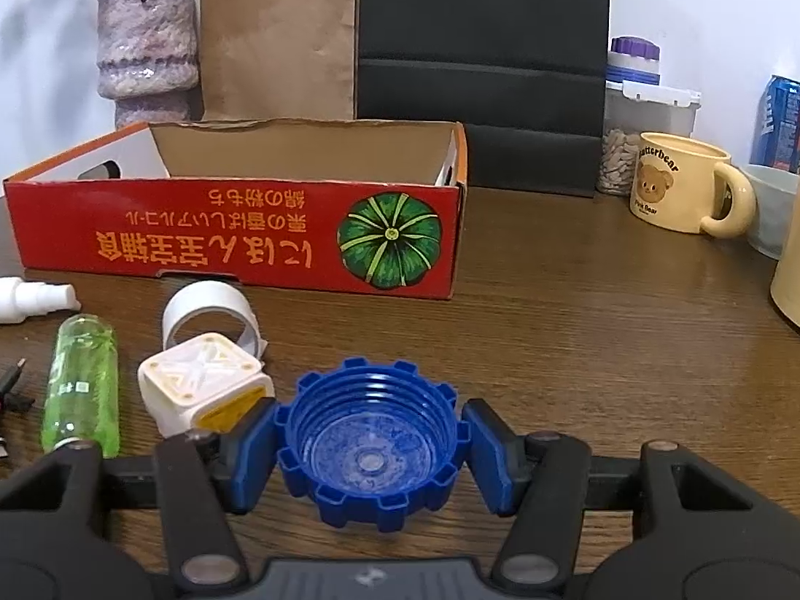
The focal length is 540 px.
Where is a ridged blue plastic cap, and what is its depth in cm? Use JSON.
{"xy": [373, 442], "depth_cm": 13.6}
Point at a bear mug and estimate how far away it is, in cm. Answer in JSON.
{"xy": [681, 175], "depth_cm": 42.7}
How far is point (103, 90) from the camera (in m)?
0.58
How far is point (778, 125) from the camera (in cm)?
50.6
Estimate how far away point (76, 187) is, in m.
0.32
